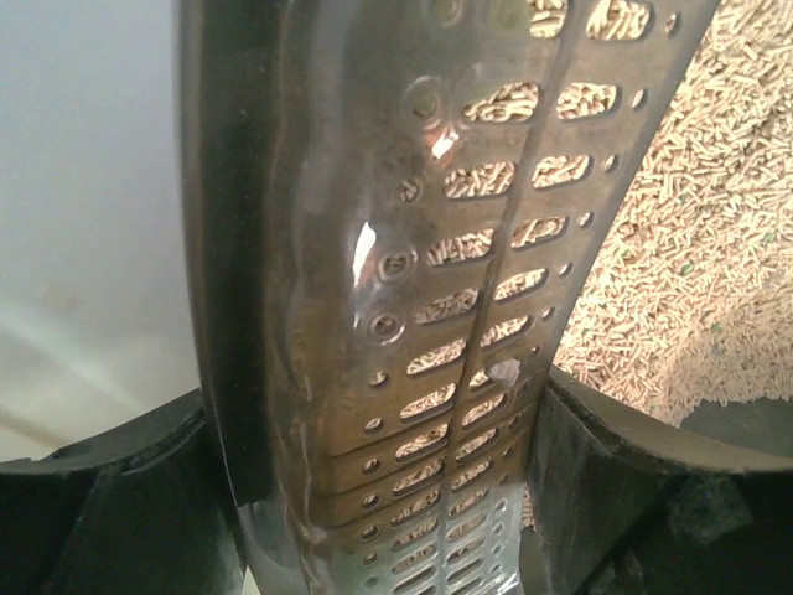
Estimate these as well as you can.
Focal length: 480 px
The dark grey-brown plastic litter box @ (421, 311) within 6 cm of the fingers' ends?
no
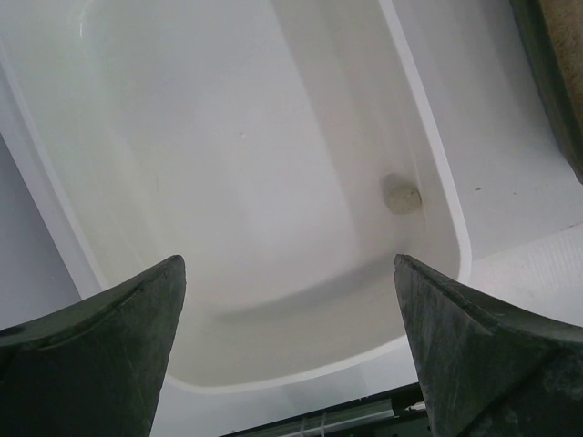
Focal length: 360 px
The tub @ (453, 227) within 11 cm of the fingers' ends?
no
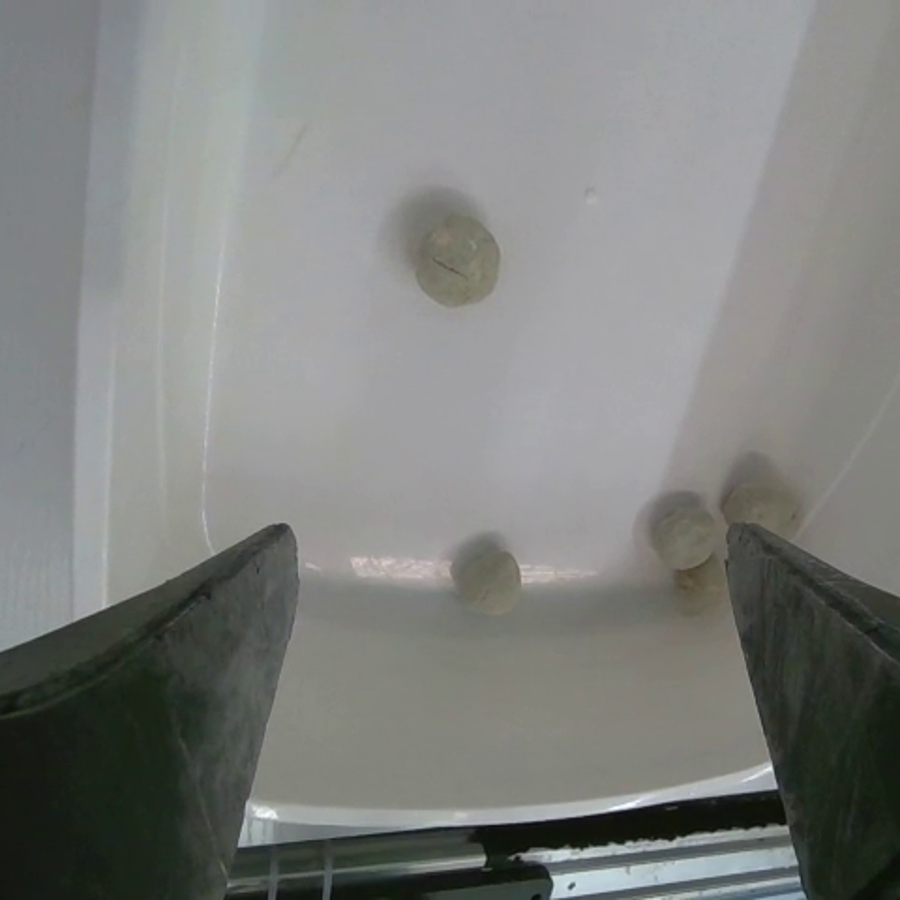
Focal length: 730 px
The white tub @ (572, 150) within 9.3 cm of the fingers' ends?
no
